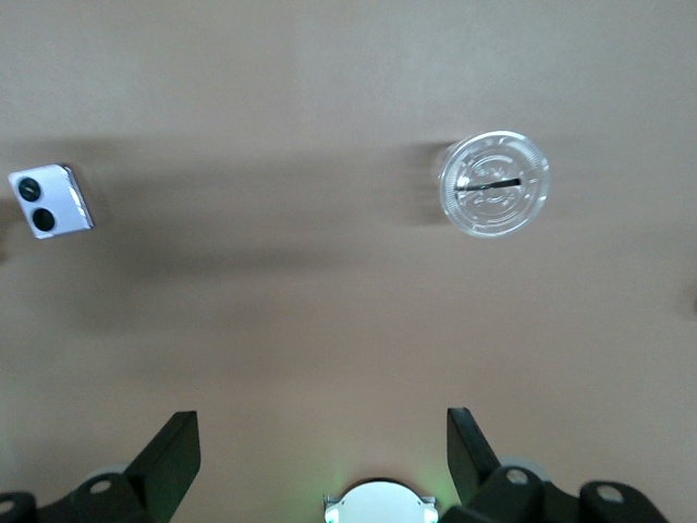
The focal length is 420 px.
Depth check: which is nearer the camera, the cup or the phone?
Answer:
The cup
the phone how wide
[millimeters]
Answer:
Around 80mm
